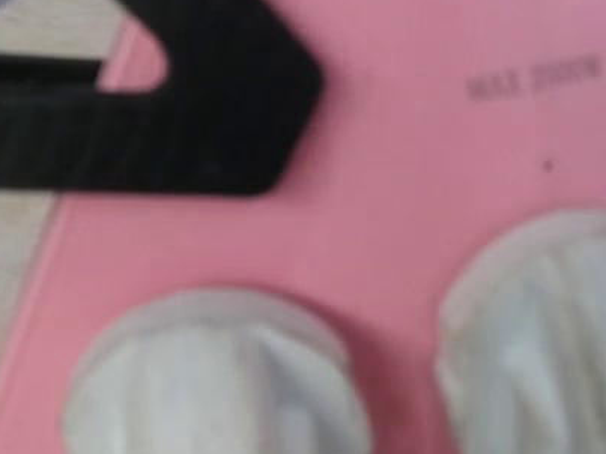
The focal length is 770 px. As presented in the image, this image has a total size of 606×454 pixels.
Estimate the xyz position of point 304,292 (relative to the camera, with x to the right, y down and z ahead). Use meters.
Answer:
(0.000, 0.007, 0.085)

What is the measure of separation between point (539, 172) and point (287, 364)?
0.035m

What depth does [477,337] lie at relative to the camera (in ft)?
0.260

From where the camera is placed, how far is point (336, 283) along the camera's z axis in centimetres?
8.6

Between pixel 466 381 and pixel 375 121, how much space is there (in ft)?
0.096

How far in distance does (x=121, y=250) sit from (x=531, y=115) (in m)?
0.047

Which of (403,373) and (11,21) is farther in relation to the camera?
(11,21)

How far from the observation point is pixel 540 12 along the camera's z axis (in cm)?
8.0

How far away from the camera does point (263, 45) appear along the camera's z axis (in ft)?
0.235

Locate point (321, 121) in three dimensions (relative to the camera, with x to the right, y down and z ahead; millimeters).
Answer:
(2, -11, 80)

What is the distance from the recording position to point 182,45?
0.229ft

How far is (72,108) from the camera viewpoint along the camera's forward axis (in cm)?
6.9

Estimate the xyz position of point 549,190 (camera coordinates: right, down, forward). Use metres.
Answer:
(0.028, -0.004, 0.086)

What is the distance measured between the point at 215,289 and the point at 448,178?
2.8 cm

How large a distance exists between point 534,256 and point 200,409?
37 millimetres

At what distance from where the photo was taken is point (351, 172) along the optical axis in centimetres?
8.2

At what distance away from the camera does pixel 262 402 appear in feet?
0.239

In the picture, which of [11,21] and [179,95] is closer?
[179,95]

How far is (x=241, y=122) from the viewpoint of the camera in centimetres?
7.4

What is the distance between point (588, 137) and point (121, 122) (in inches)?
2.03
